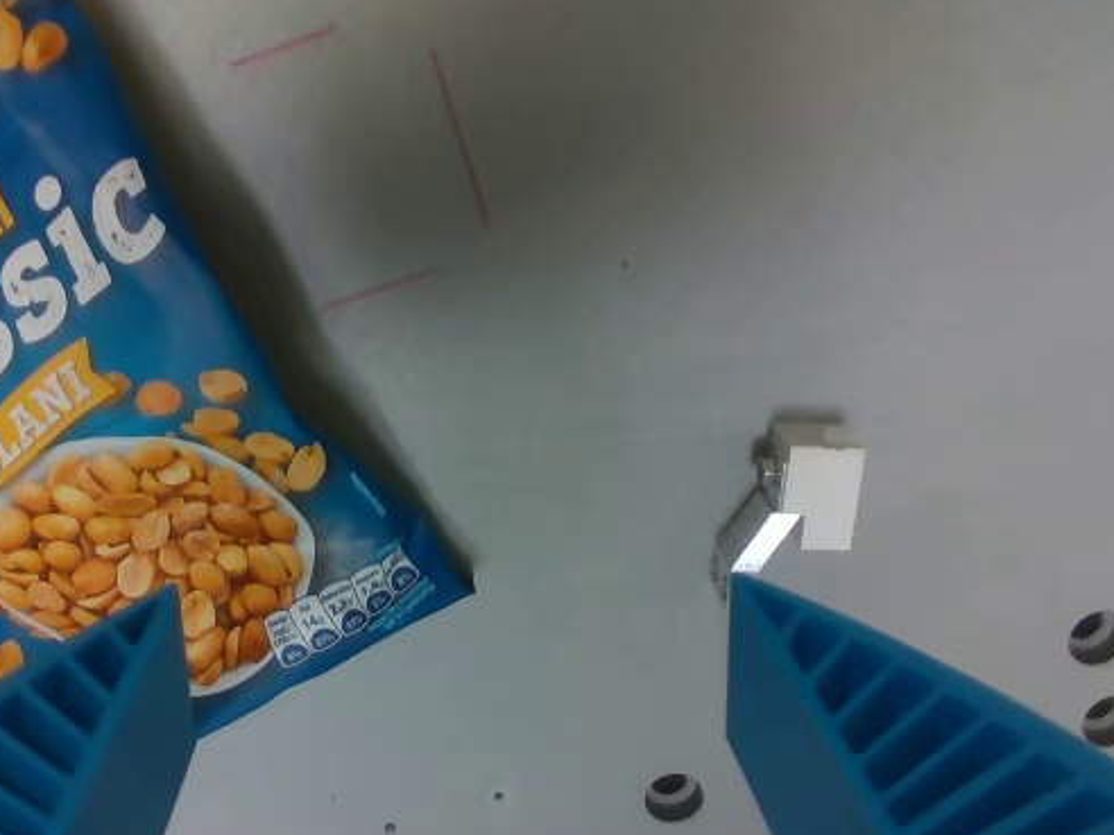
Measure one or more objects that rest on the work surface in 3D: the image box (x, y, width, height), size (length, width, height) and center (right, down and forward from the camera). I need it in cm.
small white metal bracket: [711, 419, 154, 183], [5.5, 3.1, 2.3], [6.5, 2.7, 39.8] cm

